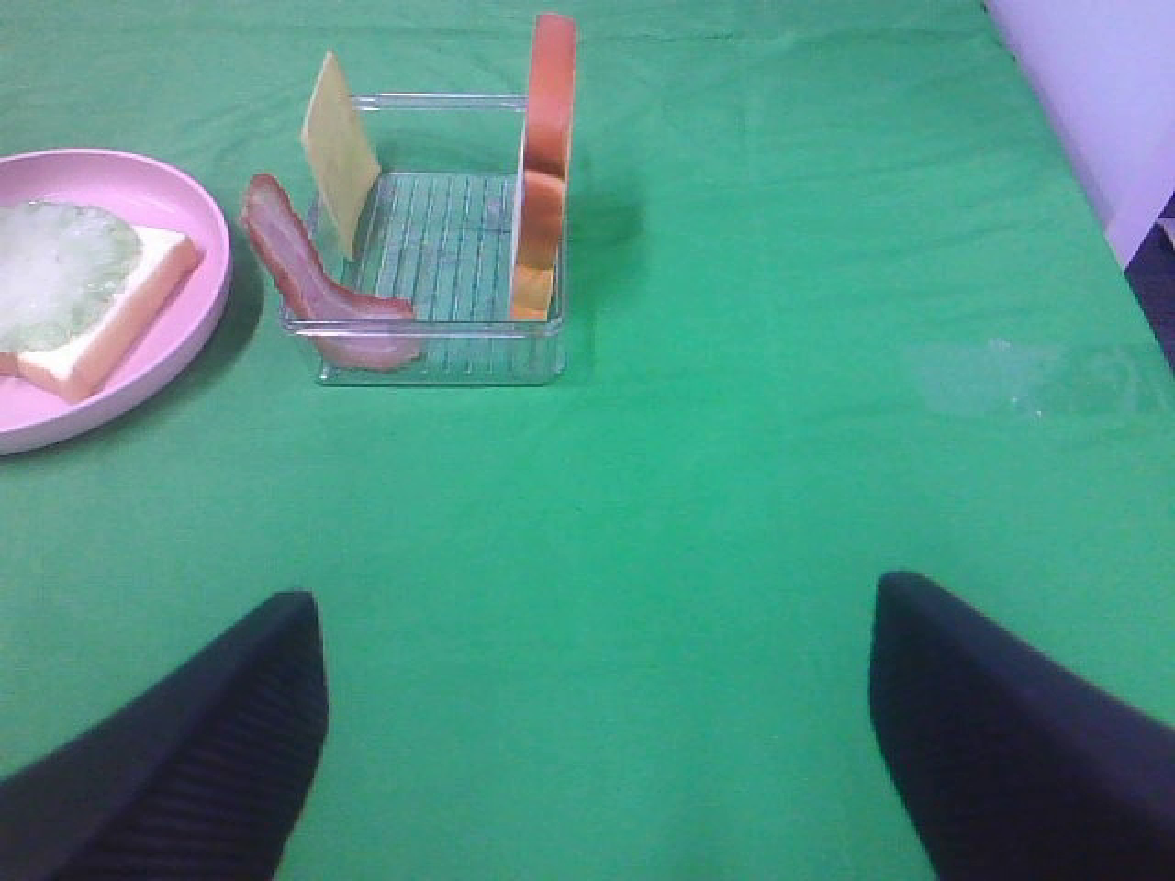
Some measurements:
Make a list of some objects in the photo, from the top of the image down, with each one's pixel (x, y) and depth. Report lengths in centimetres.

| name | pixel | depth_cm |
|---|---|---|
| pink round tray | [140, 189] | 52.7 |
| wire dish rack | [434, 234] | 53.2 |

